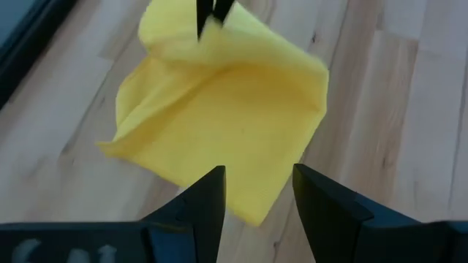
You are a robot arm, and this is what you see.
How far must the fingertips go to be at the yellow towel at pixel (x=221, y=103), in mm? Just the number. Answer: 140
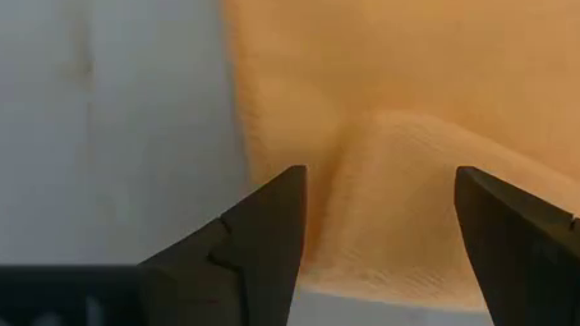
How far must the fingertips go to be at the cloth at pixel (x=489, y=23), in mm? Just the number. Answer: 65
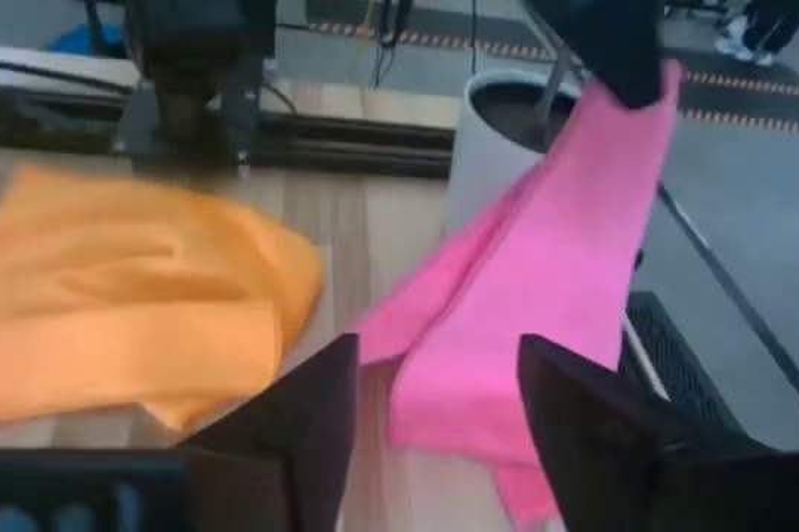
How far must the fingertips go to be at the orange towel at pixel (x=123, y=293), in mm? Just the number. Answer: 301
